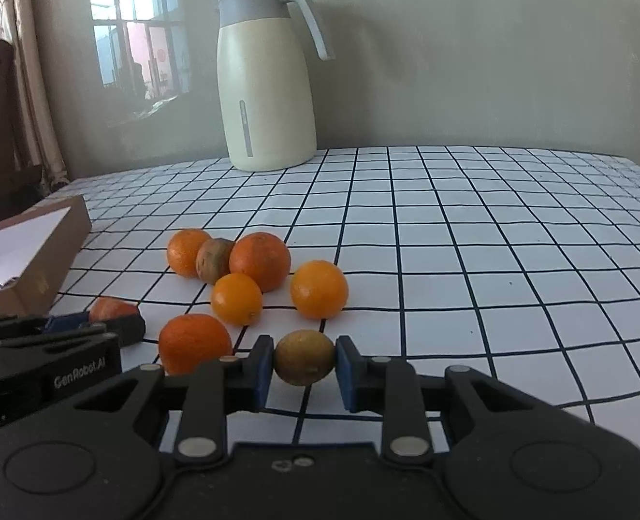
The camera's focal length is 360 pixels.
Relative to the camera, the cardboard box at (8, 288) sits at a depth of 19.1 cm.
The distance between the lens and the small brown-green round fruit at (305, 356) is 13.0 cm.
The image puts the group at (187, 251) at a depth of 25.5 cm.
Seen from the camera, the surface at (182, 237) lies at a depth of 26.1 cm.
